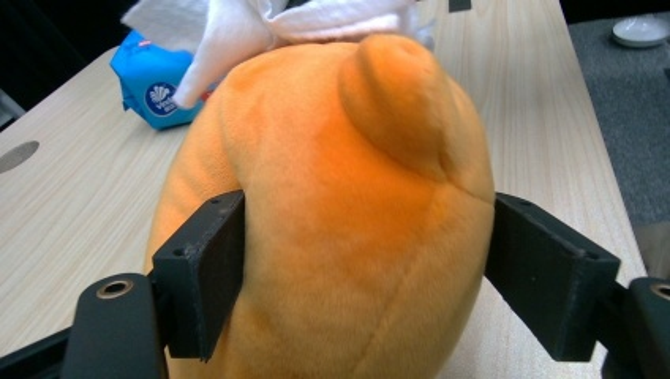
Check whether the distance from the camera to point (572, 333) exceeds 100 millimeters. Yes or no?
No.
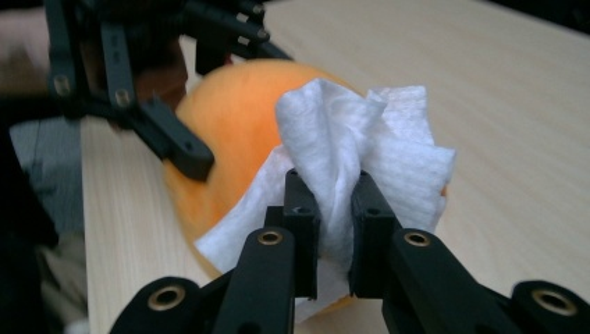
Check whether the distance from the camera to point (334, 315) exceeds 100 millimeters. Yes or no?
Yes.
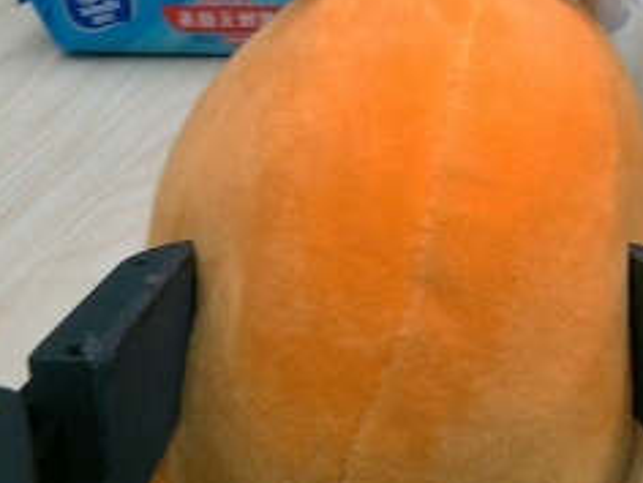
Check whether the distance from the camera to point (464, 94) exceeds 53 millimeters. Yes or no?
Yes.
